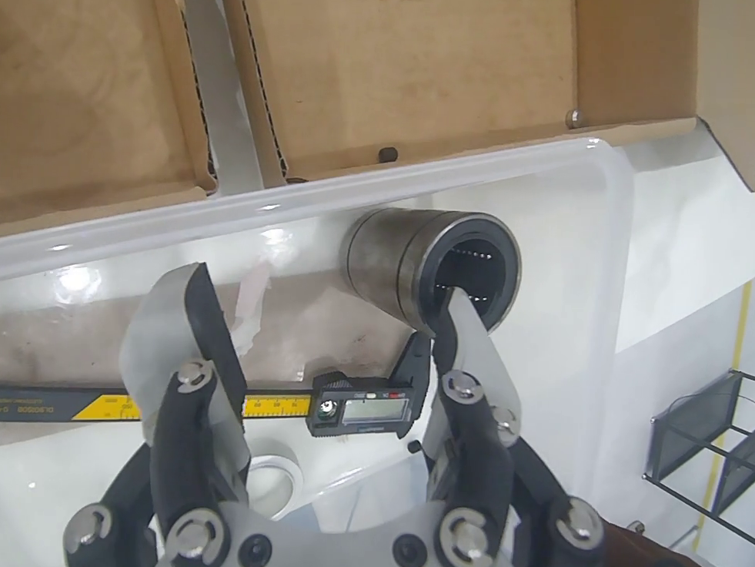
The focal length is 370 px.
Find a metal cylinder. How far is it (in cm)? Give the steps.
Location: (402, 259)
Endpoints: (428, 333), (433, 210)
Span in pixels = sqrt((433 - 428)**2 + (333 - 210)**2) = 123 px
True span ~ 4.7 cm
Depth = focal length * true span / span in pixels = 370 * 4.7 / 123 = 14.1 cm
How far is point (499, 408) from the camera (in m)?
0.090
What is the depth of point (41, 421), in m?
0.156
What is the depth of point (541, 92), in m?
0.210
